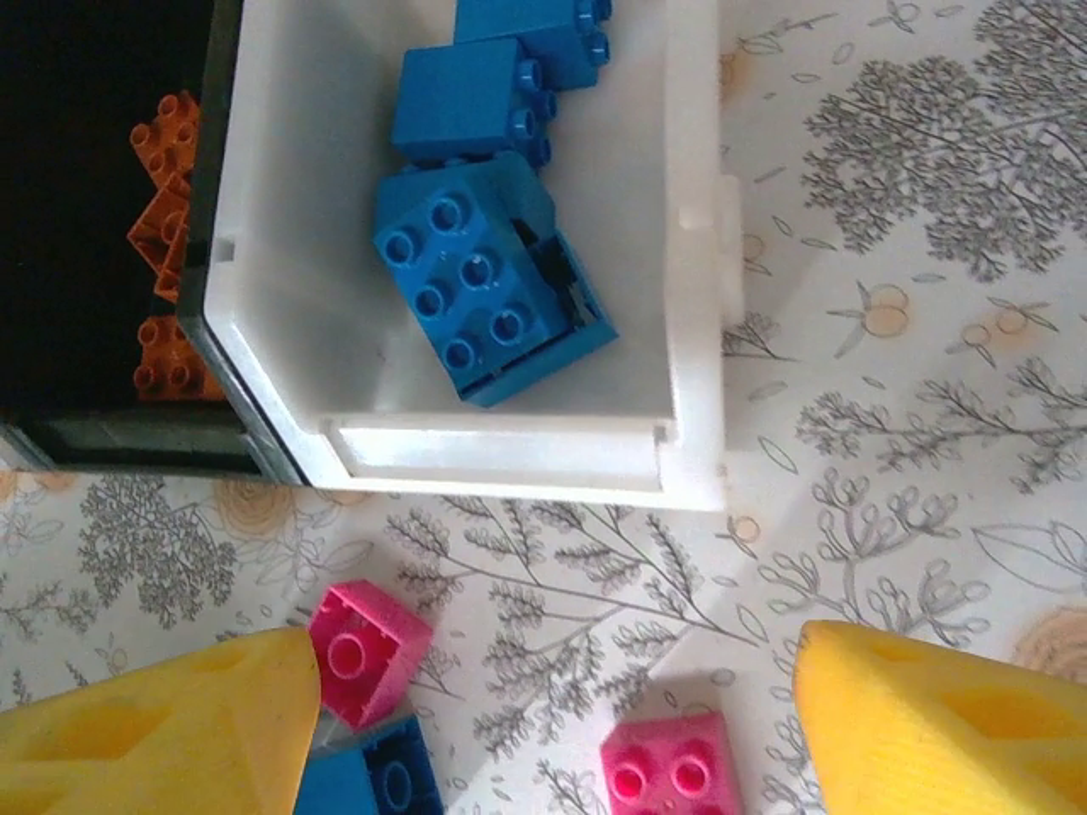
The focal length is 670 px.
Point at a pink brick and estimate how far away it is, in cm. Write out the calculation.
Position in the image: (371, 644)
Opposite edges: (311, 622), (407, 686)
Apparent span = sqrt((407 - 311)**2 + (686 - 622)**2) = 115 px
Actual span ~ 3.6 cm
Distance = focal length * actual span / apparent span = 670 * 3.6 / 115 = 21.0 cm
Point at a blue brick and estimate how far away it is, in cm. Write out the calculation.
Position in the image: (473, 97)
Opposite edges: (400, 96), (556, 105)
Apparent span = sqrt((556 - 400)**2 + (105 - 96)**2) = 156 px
Actual span ~ 4.9 cm
Distance = focal length * actual span / apparent span = 670 * 4.9 / 156 = 21.0 cm
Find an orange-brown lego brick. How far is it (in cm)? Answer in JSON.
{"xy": [163, 143], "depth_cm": 25.5}
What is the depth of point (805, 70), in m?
0.201
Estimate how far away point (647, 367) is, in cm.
20.2
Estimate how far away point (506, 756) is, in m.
0.201
